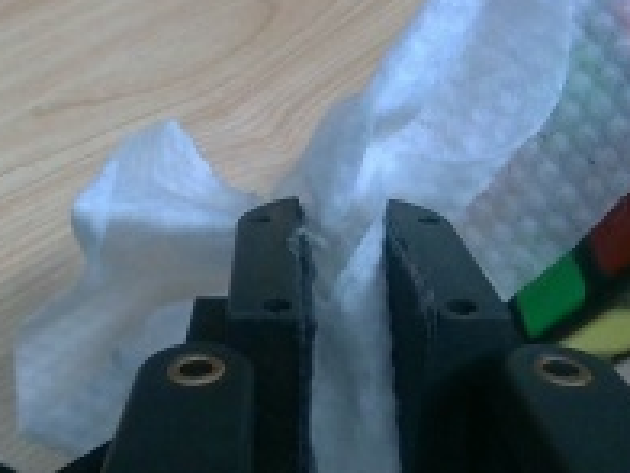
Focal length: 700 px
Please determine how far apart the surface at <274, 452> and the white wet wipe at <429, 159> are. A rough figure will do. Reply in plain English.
The estimated distance from the white wet wipe at <429, 159> to the surface at <274, 452> is 5 centimetres.
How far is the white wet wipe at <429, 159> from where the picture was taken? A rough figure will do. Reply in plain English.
From where the picture was taken, the white wet wipe at <429, 159> is about 10 centimetres away.
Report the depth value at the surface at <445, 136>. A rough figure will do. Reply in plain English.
Measured from the camera, the surface at <445, 136> is 10 centimetres away.
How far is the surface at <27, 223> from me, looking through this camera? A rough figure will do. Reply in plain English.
The range from the camera to the surface at <27, 223> is 18 centimetres.
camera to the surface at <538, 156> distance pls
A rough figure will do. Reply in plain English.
In camera coordinates, the surface at <538, 156> has a depth of 9 centimetres.
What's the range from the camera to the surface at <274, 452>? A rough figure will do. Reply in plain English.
Relative to the camera, the surface at <274, 452> sits at a depth of 8 centimetres.
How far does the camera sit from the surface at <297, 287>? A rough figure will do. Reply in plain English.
The range from the camera to the surface at <297, 287> is 8 centimetres.
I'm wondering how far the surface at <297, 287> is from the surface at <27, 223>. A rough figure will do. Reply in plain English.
From the surface at <27, 223> to the surface at <297, 287> it is 12 centimetres.
